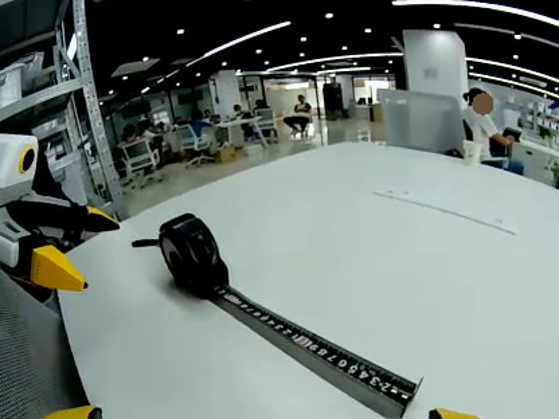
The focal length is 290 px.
### Work out how far the point at (446, 59) is from the camera's viewpoint. Tell me briefly.
I'd estimate 302.6 cm.

### whats closer to the camera the point at (461, 246) or the point at (247, 147)
Tell me briefly.
Closer: the point at (461, 246)

### At what distance from the camera does the point at (161, 247) appear? Tell me briefly.
I'd estimate 32.9 cm.

### What's the distance to the point at (175, 211) from the camera position? Tell me briefly.
Its depth is about 63.0 cm.

